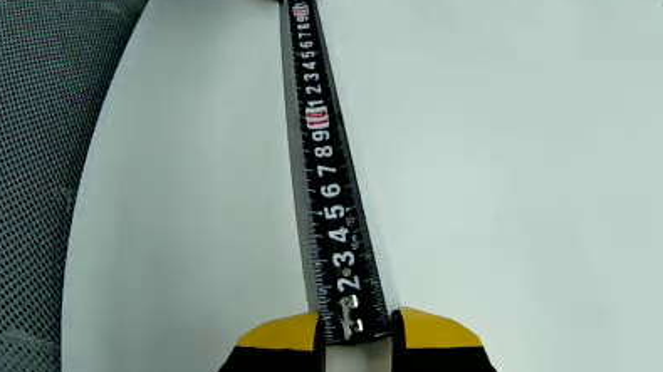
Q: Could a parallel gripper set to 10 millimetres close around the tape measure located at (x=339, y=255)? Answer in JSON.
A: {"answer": false}
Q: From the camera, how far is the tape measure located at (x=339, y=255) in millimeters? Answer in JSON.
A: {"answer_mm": 133}
